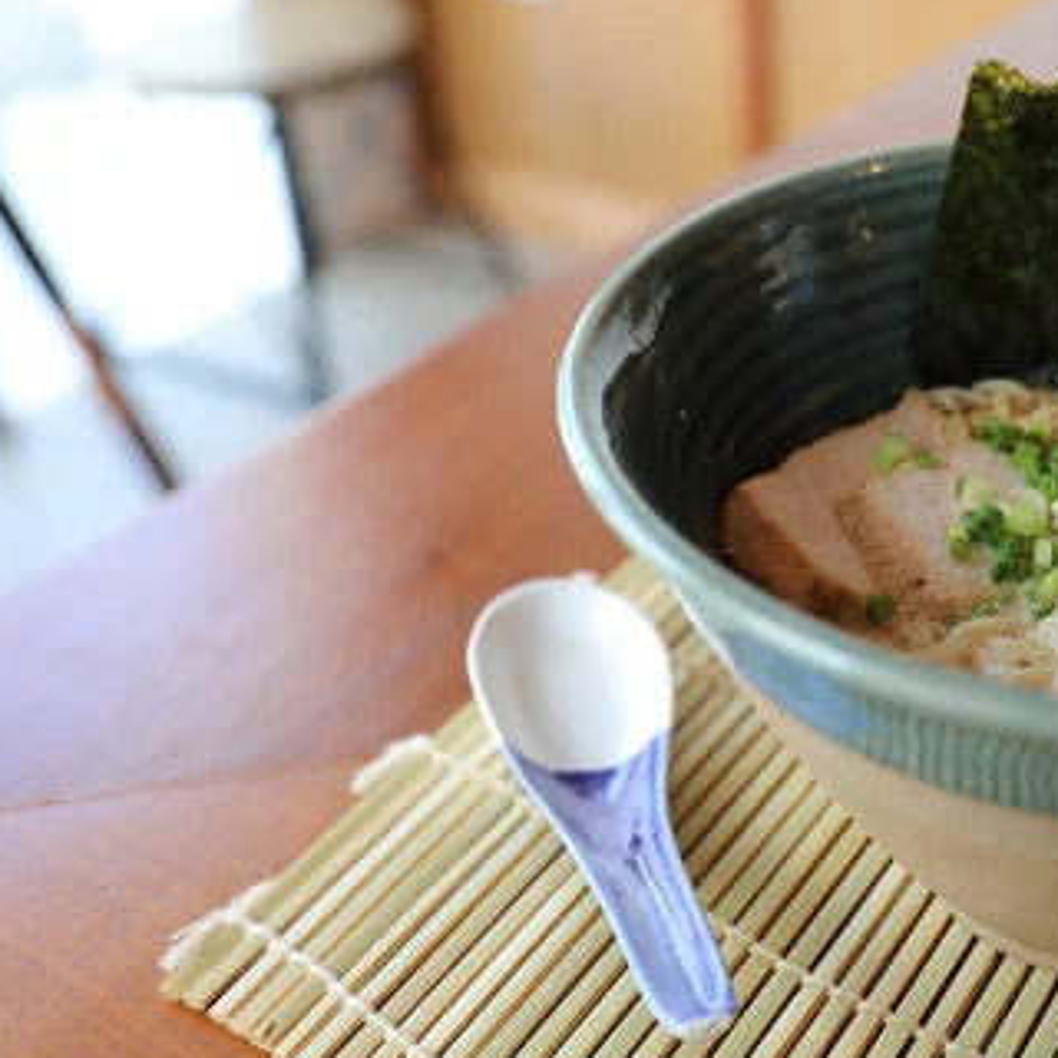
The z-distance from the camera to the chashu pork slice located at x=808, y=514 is 45cm.
